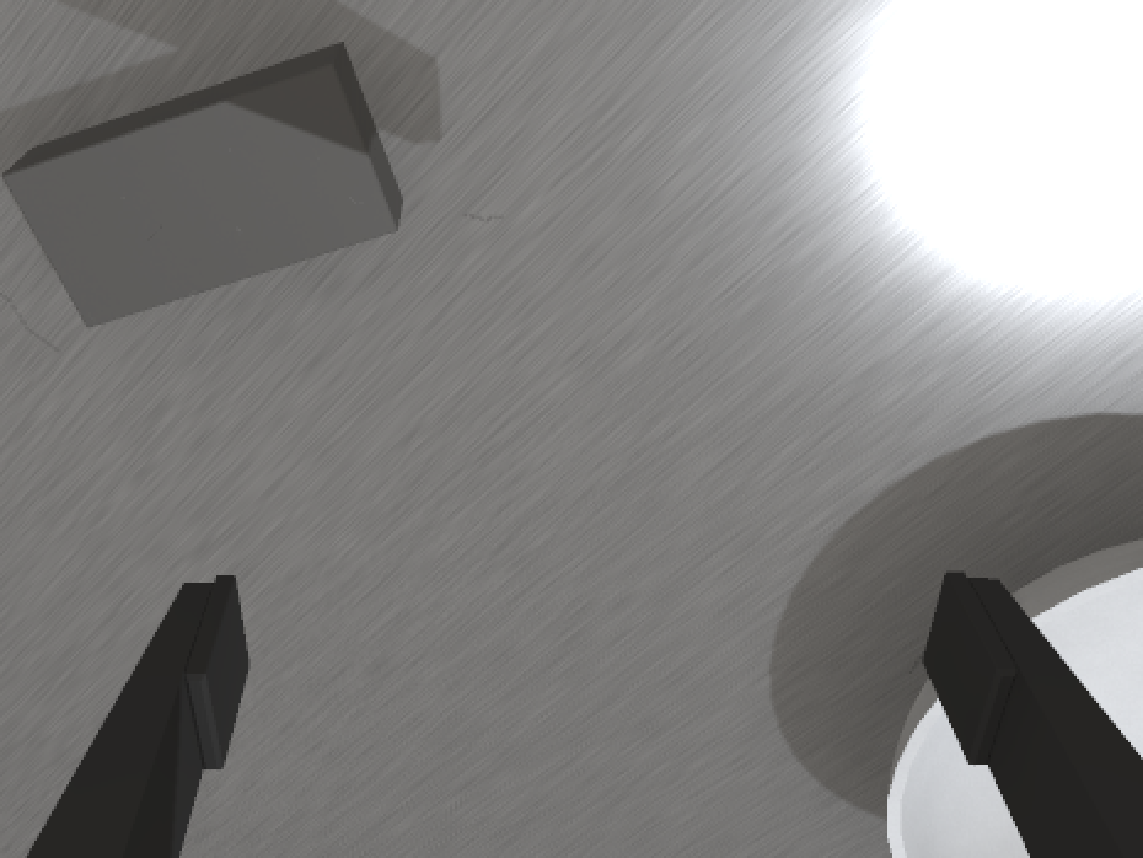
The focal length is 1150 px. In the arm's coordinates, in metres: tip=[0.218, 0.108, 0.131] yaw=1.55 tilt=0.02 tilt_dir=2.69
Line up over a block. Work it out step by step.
Block: pixel (210, 188)
Spot straight below the gripper: (544, 256)
Error right in the image ≈ -0.058 m
Error up in the image ≈ 0.019 m
Image right, in the arm's axes = (cos(yaw), sin(yaw)) = (cos(1.55), sin(1.55)) = (0.021, 1.000)
Image up, in the arm's axes = (-sin(yaw), cos(yaw)) = (-1.000, 0.021)
Move = error right × image right + error up × image up = -0.058 × (0.021, 1.000) + 0.019 × (-1.000, 0.021) = (-0.020, -0.058) m
New position = tip + move = (0.218, 0.108) + (-0.020, -0.058) = (0.198, 0.050) m
Length of the move = √((-0.020)² + (-0.058)²) = 0.061 m
Lined up already (within 0.02 m)? 0.061 ≥ 0.02, so no
